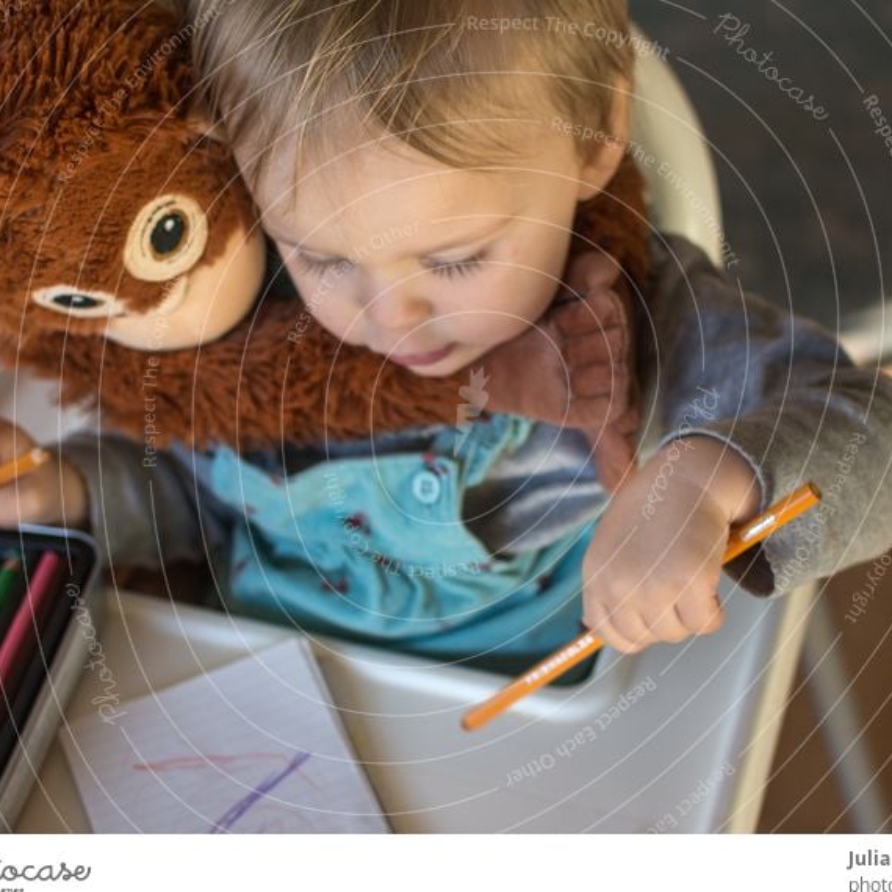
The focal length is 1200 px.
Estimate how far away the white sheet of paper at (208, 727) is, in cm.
41.7
